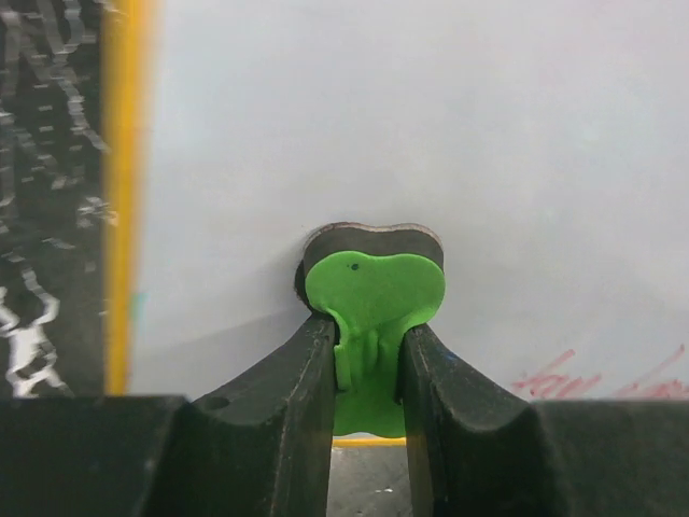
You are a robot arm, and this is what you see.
- Point (47, 113) and point (199, 238): distance in centimeters?
- Roughly 15.7 centimeters.
- Can you tell me whether point (100, 255) or point (75, 405) is closer to the camera?
- Should be point (75, 405).
- What's the camera-distance offset of point (24, 45) beyond point (429, 277) in centimeters?
- It's 11.3 centimeters deeper.
- distance from camera to point (676, 209) in centimeters?
- 15.0 centimeters.
- Could you tell me how far apart point (75, 405) and point (676, 209) really are in centimeters?
- They're about 17.8 centimeters apart.
- How much distance lies between point (100, 255) and point (429, 277), point to point in centimeters?
- About 16.5 centimeters apart.
